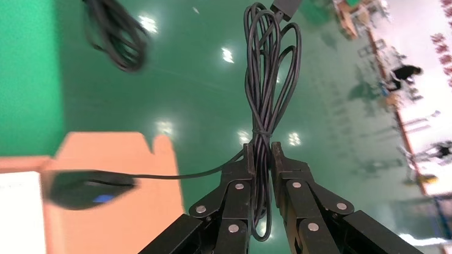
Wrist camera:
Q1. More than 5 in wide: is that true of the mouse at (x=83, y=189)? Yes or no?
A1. no

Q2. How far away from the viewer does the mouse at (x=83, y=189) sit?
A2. 0.467 m

